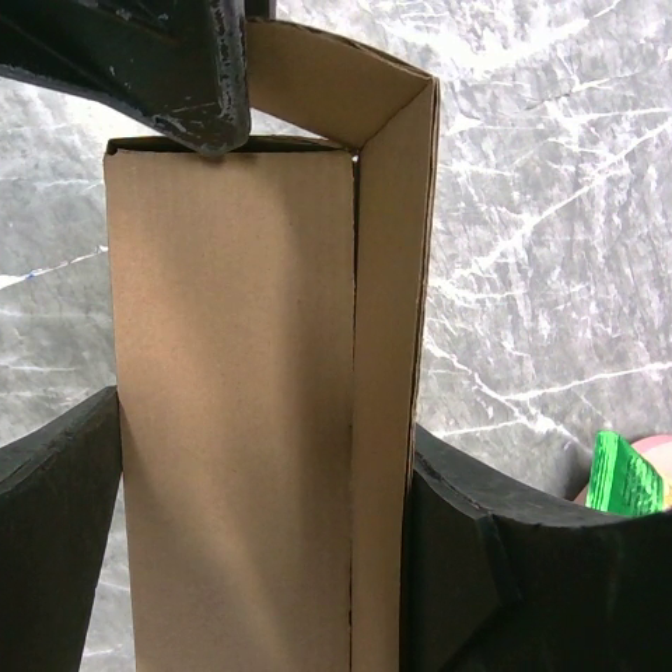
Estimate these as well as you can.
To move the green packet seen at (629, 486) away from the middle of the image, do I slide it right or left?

Right.

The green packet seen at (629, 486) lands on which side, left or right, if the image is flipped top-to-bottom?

Right.

